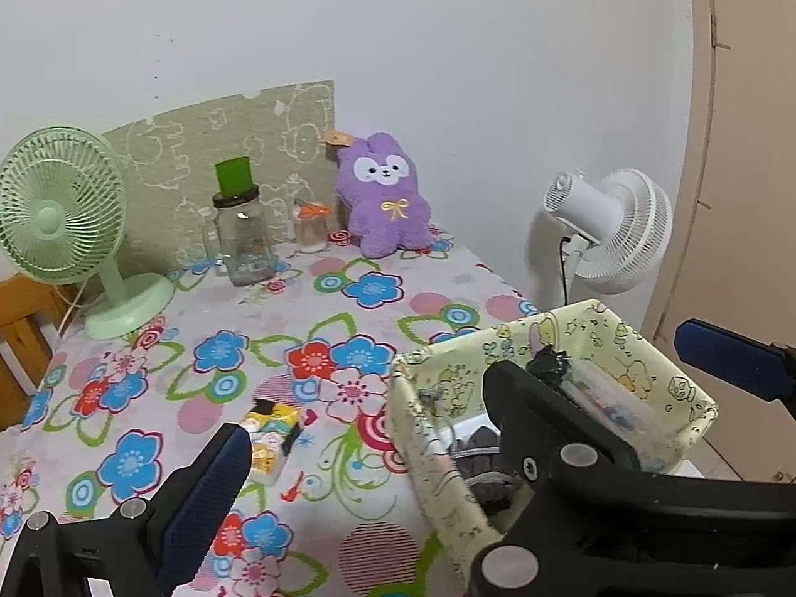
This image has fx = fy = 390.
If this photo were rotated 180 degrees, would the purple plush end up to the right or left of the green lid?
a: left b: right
a
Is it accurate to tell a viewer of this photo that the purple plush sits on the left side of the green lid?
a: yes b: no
b
